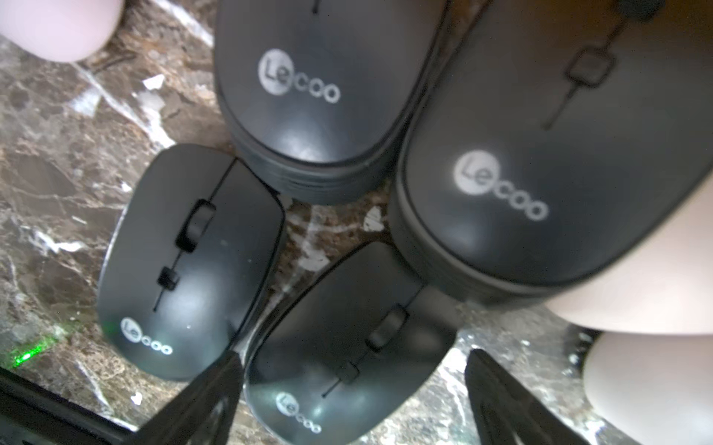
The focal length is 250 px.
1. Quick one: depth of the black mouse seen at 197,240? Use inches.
3.3 in.
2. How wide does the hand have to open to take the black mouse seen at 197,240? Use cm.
5.4 cm.
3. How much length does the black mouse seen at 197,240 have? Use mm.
85 mm.
